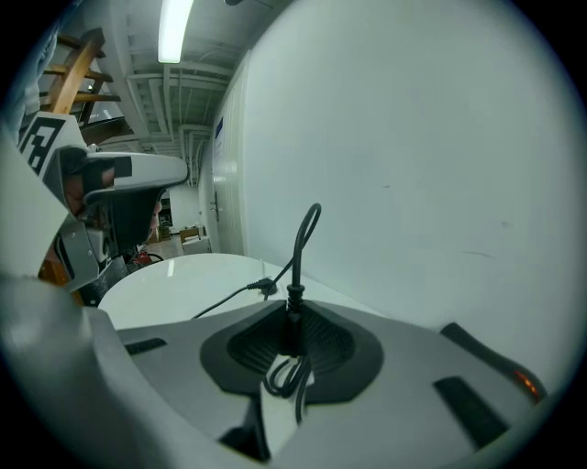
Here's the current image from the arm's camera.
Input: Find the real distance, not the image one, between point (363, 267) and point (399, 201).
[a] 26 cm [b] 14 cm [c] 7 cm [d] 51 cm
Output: b
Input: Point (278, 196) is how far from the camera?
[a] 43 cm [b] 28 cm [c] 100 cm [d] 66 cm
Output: a
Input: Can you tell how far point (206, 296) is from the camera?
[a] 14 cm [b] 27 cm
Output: b
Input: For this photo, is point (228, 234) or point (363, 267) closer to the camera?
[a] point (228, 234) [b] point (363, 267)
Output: b
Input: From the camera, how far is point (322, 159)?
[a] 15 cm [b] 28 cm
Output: b
